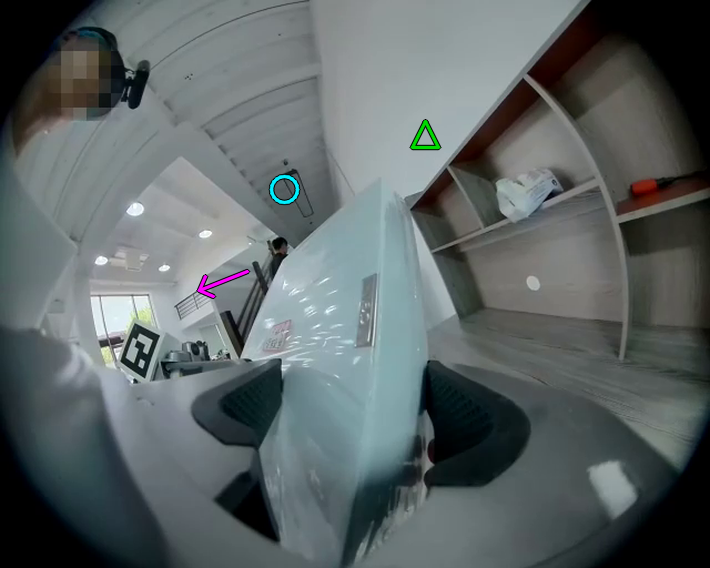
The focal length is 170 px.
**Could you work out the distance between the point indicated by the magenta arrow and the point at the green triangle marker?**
About 7.40 m.

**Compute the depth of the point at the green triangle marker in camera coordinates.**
0.53 m.

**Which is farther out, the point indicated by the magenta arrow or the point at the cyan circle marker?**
The point indicated by the magenta arrow is further away.

